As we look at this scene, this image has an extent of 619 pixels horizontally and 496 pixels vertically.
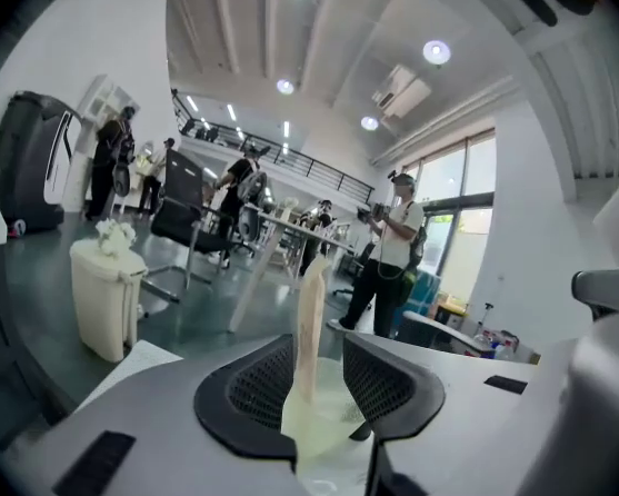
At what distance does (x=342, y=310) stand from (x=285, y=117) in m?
5.914

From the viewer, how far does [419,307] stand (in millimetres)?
1834

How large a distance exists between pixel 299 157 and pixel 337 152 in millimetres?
1280

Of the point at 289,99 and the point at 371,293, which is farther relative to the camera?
the point at 289,99

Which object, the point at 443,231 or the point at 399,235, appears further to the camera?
the point at 443,231

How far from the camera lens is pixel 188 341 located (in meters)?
0.670

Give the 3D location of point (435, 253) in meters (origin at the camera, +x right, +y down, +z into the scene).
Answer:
(2.595, 0.091, 2.990)

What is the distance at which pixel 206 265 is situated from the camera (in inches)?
70.29

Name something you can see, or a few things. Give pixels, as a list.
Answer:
- handle [310,313]

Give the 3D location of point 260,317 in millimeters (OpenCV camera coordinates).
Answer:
(-377, 532, 1206)

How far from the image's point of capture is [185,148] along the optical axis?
4.630 meters

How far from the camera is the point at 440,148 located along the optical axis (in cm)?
336.1

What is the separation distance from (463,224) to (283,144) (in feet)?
18.202

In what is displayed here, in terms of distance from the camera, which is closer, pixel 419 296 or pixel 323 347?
pixel 323 347

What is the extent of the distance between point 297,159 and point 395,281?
5.203 m

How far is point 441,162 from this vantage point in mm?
3415

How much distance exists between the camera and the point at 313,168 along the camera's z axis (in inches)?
207.90

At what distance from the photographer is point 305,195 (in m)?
5.657
